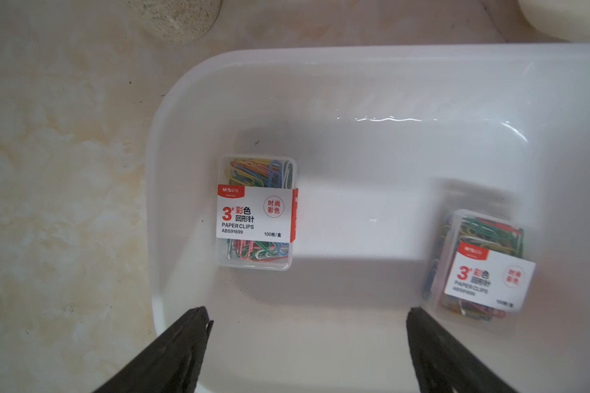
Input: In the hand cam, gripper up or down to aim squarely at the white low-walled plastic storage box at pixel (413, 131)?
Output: Up
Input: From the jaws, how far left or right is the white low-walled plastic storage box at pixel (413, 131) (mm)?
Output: Right 76 millimetres
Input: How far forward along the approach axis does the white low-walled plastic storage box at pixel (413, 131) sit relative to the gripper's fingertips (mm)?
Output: 93 millimetres
